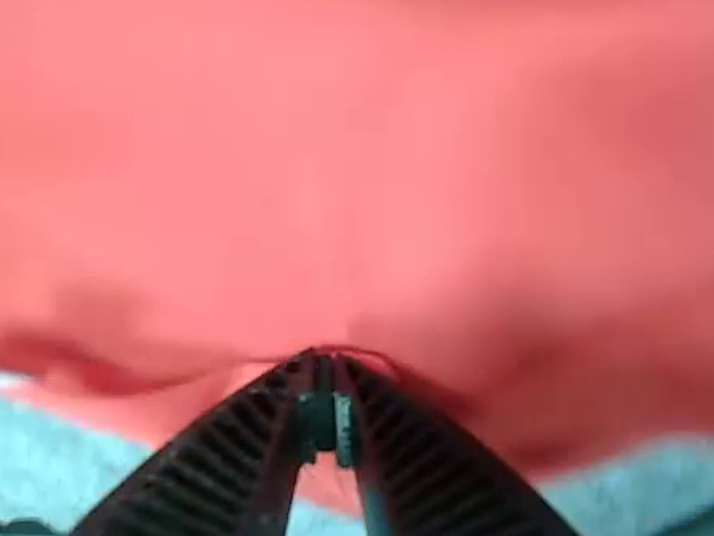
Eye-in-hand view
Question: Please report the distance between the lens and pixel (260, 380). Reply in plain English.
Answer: About 12.4 centimeters from the camera.

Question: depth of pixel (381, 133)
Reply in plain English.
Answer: Maybe 11.6 centimeters.

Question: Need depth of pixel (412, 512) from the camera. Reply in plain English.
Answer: I'd say 9.3 centimeters.

